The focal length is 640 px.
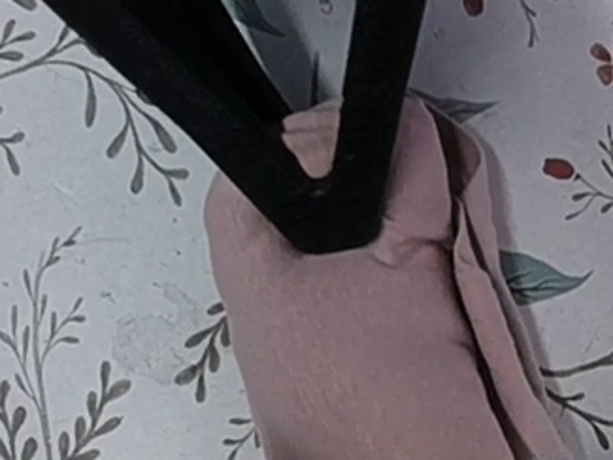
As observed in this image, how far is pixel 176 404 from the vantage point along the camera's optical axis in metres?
0.140

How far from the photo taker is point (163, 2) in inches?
3.79

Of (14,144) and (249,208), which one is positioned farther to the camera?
(14,144)

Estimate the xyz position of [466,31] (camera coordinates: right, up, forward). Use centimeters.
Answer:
(4.1, 5.1, 15.7)

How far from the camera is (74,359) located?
0.142 meters

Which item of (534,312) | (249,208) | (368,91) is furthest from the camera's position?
(534,312)

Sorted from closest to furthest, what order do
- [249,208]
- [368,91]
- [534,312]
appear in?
[368,91] < [249,208] < [534,312]

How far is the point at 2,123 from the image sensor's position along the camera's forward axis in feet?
0.501

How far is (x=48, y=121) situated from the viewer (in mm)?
153

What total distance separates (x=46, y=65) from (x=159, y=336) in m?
0.076

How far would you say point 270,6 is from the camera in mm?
158

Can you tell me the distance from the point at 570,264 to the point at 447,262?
4.0 centimetres

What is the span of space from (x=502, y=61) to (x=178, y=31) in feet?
0.301

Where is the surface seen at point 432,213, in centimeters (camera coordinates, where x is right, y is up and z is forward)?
(2.5, 0.3, 12.6)

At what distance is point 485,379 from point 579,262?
0.142 ft

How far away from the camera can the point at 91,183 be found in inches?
5.90

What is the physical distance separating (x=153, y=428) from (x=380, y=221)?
0.070m

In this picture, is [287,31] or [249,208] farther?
[287,31]

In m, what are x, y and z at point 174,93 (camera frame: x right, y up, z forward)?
(-0.021, 0.021, 0.099)

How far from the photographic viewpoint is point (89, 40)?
91 millimetres

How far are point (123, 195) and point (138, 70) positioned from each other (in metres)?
0.059

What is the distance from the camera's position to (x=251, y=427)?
0.139 meters

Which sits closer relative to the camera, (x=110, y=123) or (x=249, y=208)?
(x=249, y=208)
